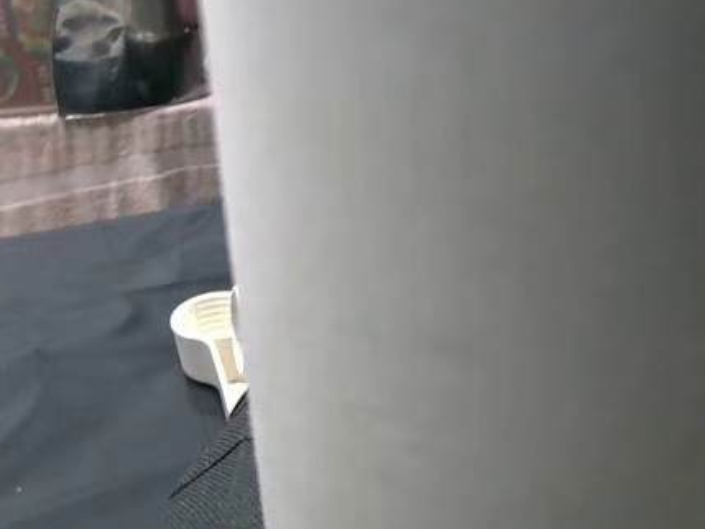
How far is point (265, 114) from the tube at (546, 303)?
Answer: 2.4 centimetres.
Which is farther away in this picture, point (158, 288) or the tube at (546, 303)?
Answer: Point (158, 288).
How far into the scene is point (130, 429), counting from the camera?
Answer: 36.7 centimetres.
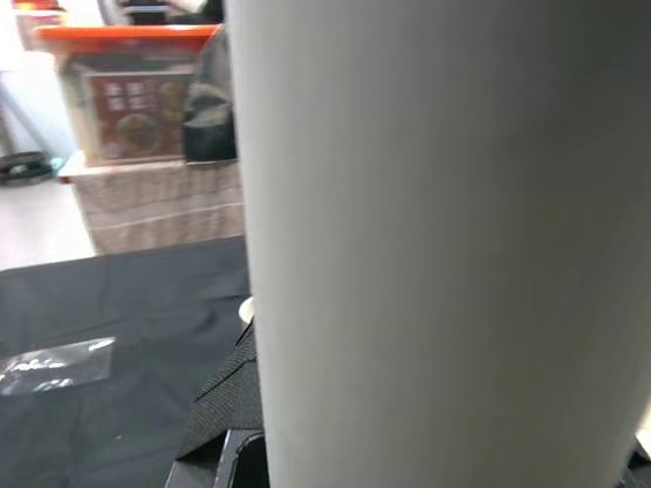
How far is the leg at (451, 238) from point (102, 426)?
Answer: 39.3 centimetres.
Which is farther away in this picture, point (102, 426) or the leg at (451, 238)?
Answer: Point (102, 426).
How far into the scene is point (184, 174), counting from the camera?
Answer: 100.9 centimetres.
